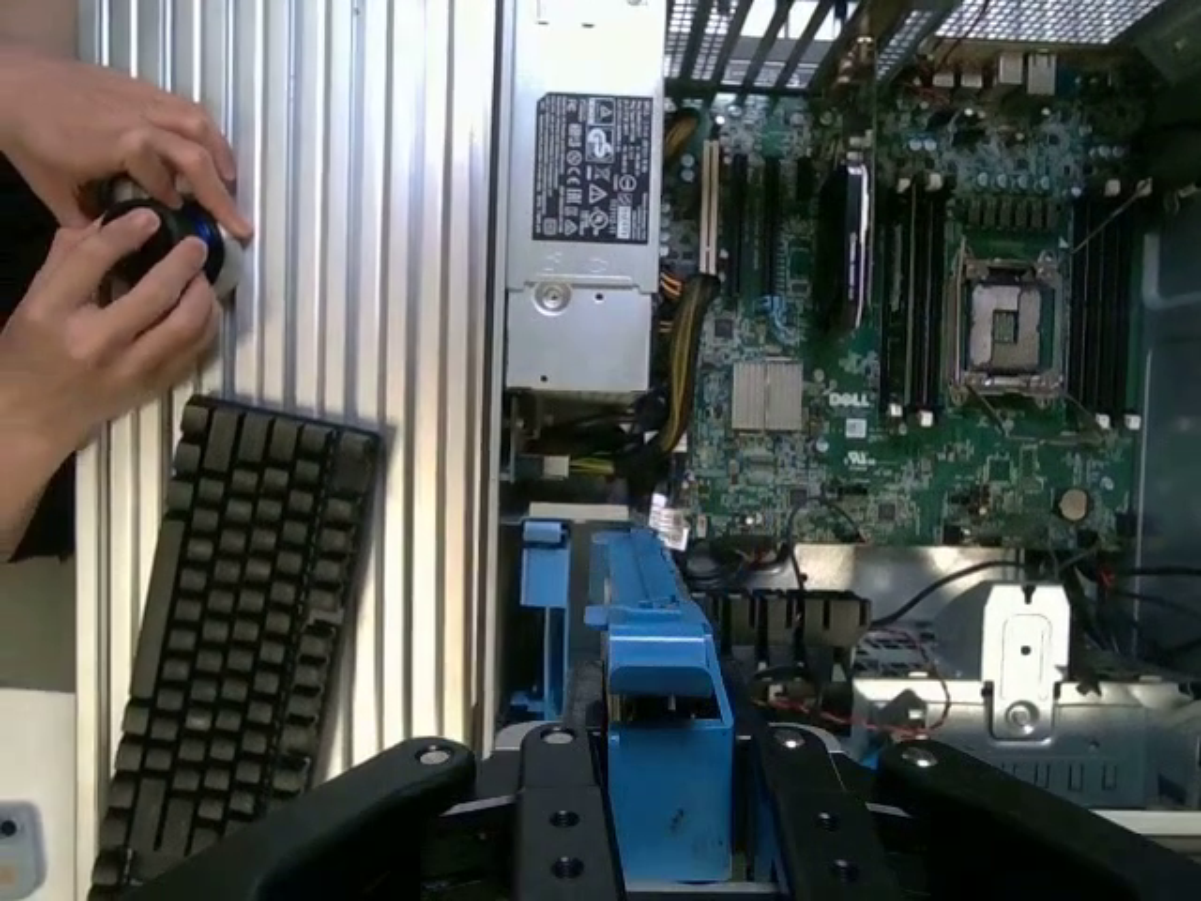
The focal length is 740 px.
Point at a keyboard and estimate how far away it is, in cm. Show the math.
Position in the image: (252, 590)
Opposite edges: (138, 646), (329, 683)
Span in the image = √((329 - 138)² + (683 - 646)²) = 195 px
Real span ≈ 12.1 cm
Depth = focal length · real span / span in the image = 740 · 12.1 / 195 = 45.9 cm
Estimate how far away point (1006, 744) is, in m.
0.40
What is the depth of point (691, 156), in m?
0.47
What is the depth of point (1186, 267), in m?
0.45
